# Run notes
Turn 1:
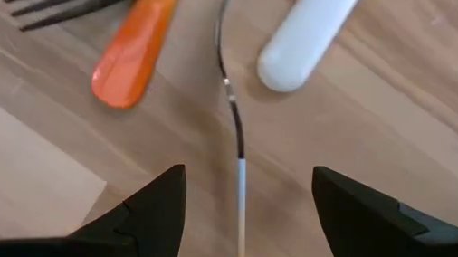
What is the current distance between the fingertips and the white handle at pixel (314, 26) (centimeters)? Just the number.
5.7
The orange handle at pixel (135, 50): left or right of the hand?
left
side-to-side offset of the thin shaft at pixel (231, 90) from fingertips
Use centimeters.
left by 1.0
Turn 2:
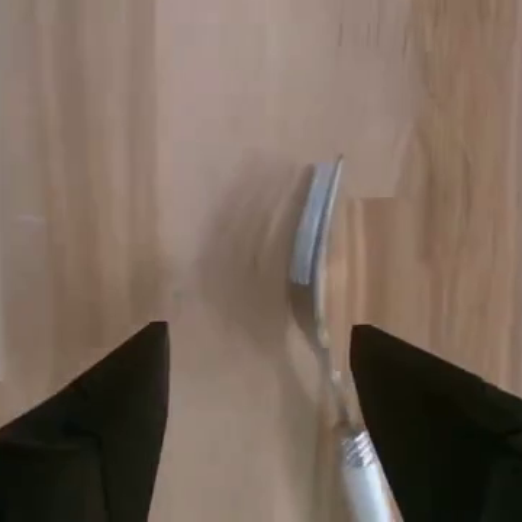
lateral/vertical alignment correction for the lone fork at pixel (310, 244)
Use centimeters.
right by 1.5 / up by 1.0
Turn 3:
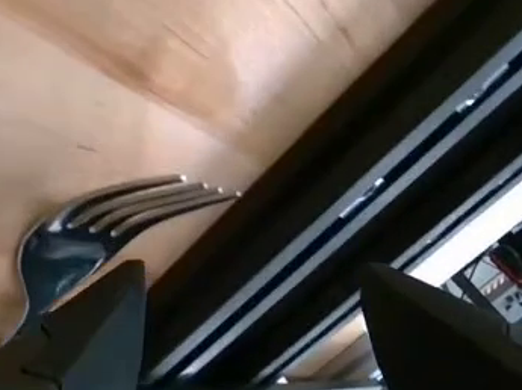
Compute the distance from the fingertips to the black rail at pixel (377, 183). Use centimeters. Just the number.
4.3
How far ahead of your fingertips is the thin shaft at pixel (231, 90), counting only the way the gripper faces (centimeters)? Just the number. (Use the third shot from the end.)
1.6
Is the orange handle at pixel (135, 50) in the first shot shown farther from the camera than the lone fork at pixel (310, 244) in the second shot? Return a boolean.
false
